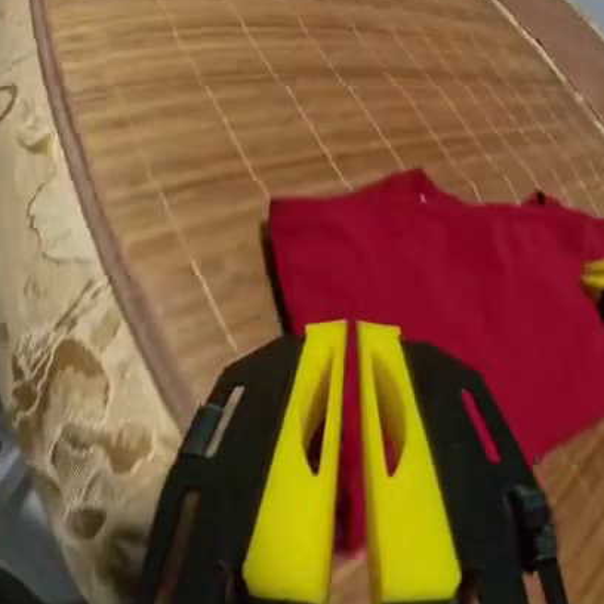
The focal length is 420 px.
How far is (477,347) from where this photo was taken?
0.308 meters

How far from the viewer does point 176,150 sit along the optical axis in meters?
0.287

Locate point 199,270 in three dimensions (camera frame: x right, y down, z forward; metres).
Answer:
(-0.064, -0.020, 0.257)

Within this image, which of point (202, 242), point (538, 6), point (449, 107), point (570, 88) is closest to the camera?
point (202, 242)

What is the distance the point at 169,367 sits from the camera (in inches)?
8.97

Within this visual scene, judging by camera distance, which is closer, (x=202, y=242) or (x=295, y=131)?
(x=202, y=242)

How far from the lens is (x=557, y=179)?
0.469 metres

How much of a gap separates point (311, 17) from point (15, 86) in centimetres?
31.9

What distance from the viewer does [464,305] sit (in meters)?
0.319

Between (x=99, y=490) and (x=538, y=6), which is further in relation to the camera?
(x=538, y=6)

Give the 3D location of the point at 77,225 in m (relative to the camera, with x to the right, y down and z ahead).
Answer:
(-0.141, -0.049, 0.243)

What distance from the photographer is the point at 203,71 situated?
328mm

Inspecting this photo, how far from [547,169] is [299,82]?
336mm

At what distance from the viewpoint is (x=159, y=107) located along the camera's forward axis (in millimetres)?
297

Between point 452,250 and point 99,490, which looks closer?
point 99,490

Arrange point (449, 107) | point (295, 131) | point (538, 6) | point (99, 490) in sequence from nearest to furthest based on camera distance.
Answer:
point (99, 490) < point (295, 131) < point (449, 107) < point (538, 6)

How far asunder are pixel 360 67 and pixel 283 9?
0.114 meters

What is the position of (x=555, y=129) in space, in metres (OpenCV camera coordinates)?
(0.376, -0.271, 0.532)

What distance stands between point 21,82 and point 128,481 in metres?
0.313

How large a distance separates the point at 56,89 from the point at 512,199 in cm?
44.3

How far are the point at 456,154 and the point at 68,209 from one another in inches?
14.17

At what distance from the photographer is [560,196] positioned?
0.457 meters

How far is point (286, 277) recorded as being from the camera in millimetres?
263
